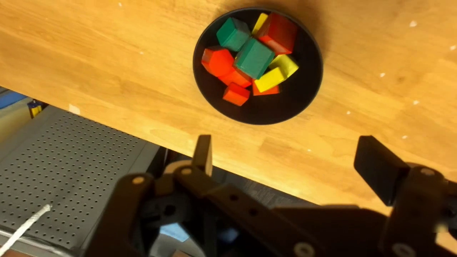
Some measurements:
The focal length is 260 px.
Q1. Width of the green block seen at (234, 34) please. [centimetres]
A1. Just about 3.5 cm.

